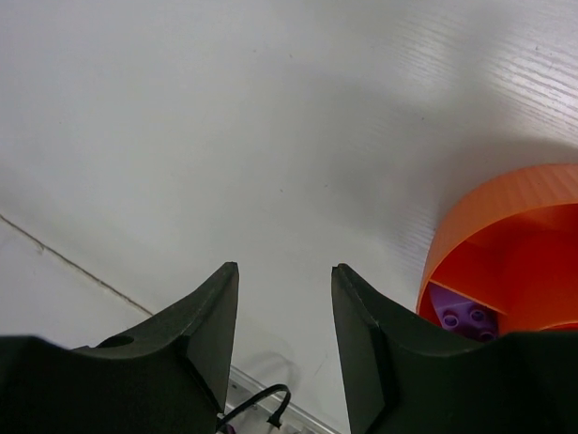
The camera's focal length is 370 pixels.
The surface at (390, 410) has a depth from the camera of 0.069 m.
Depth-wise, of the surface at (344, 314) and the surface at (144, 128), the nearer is the surface at (344, 314).
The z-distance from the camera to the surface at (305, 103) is 0.285 m.
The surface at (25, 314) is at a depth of 0.590 m.
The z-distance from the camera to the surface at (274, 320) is 0.380 m.
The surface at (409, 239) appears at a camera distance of 0.290 m.
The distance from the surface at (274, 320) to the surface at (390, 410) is 0.321 m.
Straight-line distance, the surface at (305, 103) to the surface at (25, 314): 0.586 m.
